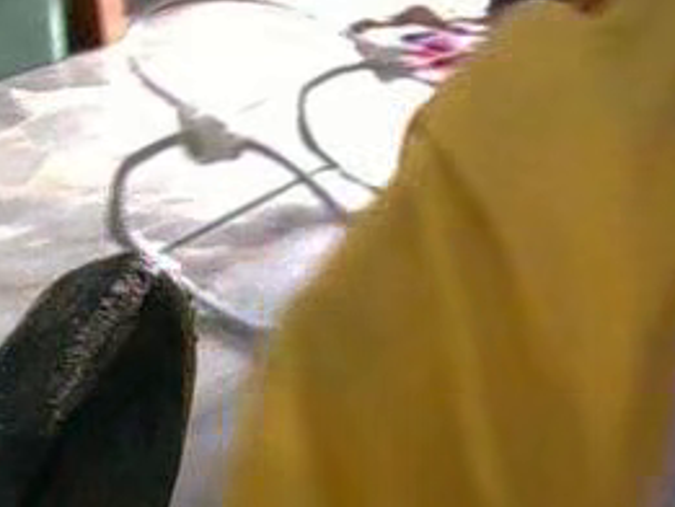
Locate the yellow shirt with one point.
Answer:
(508, 430)

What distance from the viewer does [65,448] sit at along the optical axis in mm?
69

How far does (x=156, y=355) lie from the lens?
88 millimetres

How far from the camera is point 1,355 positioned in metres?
0.083

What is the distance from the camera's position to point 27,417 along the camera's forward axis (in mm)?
70
